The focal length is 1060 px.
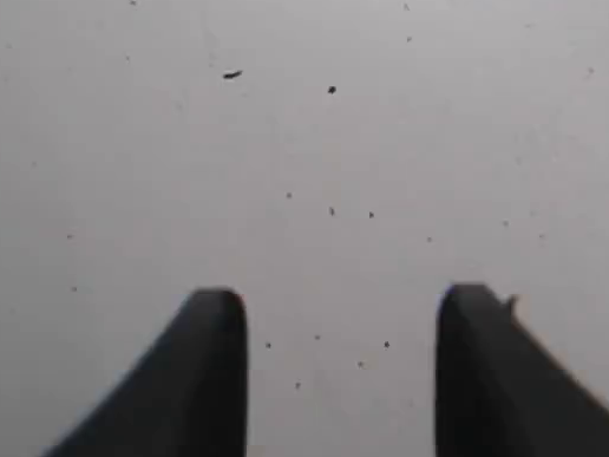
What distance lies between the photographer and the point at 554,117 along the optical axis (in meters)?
0.24

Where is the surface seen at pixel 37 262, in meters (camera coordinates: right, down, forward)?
(-0.057, 0.007, 0.233)

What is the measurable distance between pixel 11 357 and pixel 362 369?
2.95 inches

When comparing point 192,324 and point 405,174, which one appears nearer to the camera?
point 192,324

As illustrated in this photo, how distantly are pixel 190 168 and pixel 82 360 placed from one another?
47mm

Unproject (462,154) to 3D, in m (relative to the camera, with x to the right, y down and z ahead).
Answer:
(0.035, -0.017, 0.238)

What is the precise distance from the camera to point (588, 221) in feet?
0.78

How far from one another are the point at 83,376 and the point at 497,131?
4.13 inches

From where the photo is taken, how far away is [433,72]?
239mm

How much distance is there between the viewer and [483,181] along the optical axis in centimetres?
23.8

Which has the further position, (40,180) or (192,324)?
(40,180)

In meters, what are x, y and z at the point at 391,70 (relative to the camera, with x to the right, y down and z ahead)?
(0.020, -0.036, 0.238)

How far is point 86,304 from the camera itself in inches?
9.18

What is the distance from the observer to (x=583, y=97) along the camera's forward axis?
0.24 meters

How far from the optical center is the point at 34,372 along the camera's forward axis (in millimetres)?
232

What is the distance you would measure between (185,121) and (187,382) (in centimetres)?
14.7

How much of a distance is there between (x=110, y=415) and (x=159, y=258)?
0.476 feet

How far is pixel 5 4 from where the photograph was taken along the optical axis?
9.27 inches

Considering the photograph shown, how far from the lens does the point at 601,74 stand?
24.0 cm

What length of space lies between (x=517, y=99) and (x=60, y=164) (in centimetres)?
10.3
